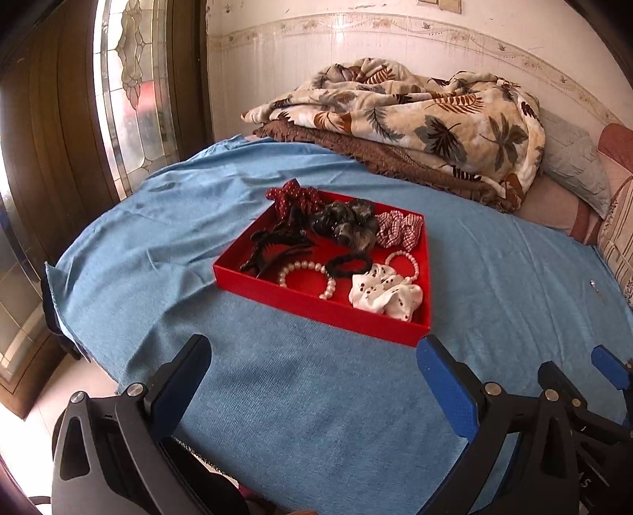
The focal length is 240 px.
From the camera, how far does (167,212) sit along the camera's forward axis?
41.7 centimetres

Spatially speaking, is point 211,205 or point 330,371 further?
point 211,205

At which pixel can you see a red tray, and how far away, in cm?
[316,303], 23.0 cm

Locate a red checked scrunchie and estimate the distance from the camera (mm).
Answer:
[397,230], 333 mm

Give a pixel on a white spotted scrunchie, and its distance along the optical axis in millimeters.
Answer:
(385, 294), 218 millimeters

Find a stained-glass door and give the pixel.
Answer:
(131,87)

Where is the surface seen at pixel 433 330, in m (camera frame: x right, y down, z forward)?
(0.133, 0.072, 0.244)

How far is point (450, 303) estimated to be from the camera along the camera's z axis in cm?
27.5

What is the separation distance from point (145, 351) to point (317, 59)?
3.562 feet

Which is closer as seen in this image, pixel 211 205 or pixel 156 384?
pixel 156 384

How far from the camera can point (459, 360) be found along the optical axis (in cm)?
21.1

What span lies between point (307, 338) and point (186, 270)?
0.175 metres

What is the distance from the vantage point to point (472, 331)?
0.786 ft

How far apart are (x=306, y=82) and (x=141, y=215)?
736 mm

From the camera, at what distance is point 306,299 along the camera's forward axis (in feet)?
0.763

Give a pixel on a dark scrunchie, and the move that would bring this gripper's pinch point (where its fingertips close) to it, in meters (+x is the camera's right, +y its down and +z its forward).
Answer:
(343, 224), offset (0.039, -0.090, 0.184)

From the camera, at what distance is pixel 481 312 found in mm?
263

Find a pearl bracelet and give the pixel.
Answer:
(305, 270)

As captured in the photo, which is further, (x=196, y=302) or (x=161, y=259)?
(x=161, y=259)

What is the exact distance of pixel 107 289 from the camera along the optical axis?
10.10 inches

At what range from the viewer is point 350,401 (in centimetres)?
18.5

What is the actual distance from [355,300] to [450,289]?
0.506 feet

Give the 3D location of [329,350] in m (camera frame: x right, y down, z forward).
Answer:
(0.014, 0.081, 0.223)
